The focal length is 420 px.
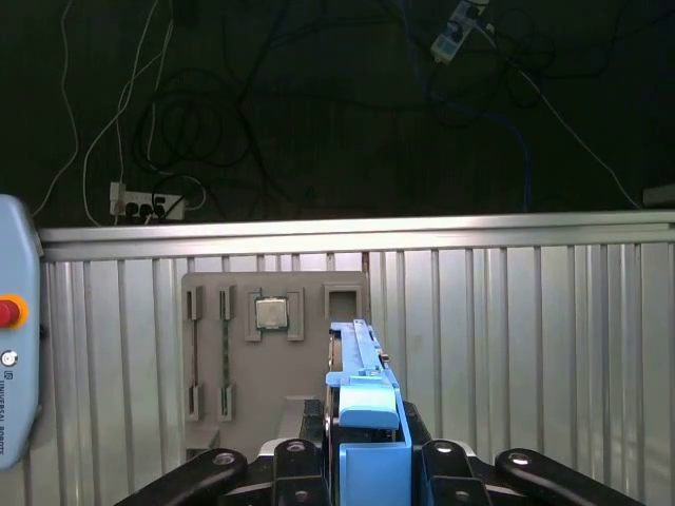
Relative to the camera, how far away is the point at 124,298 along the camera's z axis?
0.480 m

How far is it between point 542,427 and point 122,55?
1.498 m

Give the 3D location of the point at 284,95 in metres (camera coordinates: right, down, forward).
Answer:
(-0.168, -0.513, 1.309)

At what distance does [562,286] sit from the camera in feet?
1.589

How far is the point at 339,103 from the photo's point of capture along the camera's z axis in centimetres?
131.1

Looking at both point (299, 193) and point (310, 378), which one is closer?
point (310, 378)

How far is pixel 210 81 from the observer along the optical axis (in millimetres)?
1308

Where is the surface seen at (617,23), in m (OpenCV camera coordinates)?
(0.890, -0.746, 1.311)

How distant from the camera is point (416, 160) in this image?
131.9cm

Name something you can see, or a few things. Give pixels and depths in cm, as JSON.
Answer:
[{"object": "red button", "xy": [11, 311], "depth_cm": 42.5}, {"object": "processor chip", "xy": [272, 311], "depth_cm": 45.9}, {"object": "disk", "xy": [364, 373], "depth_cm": 15.4}, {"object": "grey fixture tray", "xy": [265, 359], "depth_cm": 47.1}]

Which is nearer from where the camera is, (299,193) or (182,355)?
(182,355)

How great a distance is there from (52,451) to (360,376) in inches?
20.09

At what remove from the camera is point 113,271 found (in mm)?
475

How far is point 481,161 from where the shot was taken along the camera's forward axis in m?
1.322

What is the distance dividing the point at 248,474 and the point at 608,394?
0.526 meters

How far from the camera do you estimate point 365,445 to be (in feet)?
0.391

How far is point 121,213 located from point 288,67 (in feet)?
2.260

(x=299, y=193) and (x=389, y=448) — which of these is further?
(x=299, y=193)
